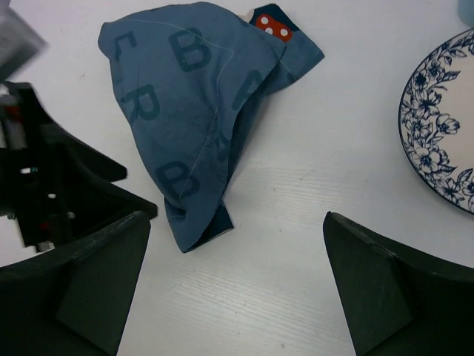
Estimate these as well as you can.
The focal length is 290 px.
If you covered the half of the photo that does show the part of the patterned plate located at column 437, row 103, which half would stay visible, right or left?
Left.
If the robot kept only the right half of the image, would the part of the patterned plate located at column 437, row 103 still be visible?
Yes.
